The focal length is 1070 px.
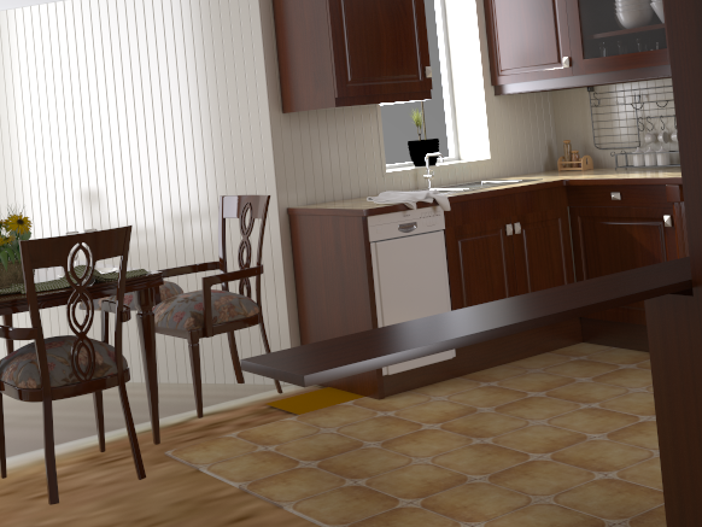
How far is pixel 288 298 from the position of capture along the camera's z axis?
16.6ft

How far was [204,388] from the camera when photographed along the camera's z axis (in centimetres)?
517

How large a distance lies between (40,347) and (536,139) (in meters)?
3.59

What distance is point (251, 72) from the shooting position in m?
4.93

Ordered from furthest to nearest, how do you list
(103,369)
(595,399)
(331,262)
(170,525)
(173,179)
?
(173,179), (331,262), (595,399), (170,525), (103,369)

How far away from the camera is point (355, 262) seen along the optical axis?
464cm

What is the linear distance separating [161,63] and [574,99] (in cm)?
231

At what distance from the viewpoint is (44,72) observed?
5368 mm

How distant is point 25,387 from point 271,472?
40.9 inches

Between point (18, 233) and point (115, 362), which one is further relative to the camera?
point (18, 233)

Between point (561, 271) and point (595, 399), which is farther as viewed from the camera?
point (561, 271)

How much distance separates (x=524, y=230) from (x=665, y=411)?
9.27ft

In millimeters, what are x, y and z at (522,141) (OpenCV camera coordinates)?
(950, -672, 5894)

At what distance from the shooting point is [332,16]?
4.56 m

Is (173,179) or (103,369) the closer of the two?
(103,369)

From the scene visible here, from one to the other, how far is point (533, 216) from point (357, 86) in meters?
1.12

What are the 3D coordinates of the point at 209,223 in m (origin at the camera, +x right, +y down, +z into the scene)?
(-0.68, -0.19, 5.14)

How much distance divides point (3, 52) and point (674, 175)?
3407mm

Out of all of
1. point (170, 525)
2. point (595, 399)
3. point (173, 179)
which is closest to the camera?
point (170, 525)

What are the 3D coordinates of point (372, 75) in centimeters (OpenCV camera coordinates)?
(10, -84, 471)

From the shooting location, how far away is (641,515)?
3.17 meters

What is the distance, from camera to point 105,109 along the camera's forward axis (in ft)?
17.3

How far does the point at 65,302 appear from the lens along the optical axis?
3236 mm
